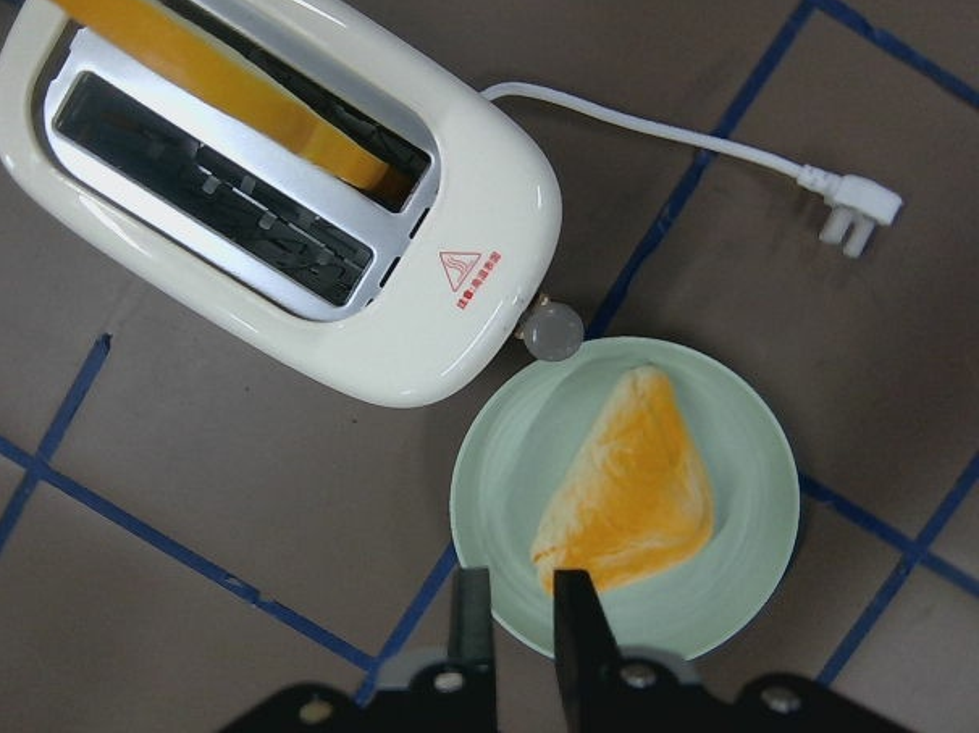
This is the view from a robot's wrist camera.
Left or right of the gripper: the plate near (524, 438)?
right

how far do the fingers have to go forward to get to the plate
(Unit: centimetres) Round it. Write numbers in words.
twenty-nine centimetres

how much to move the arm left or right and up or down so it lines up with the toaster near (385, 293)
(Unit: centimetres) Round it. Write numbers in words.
left four centimetres and up seven centimetres

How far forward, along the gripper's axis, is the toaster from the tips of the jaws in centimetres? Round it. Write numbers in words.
thirteen centimetres

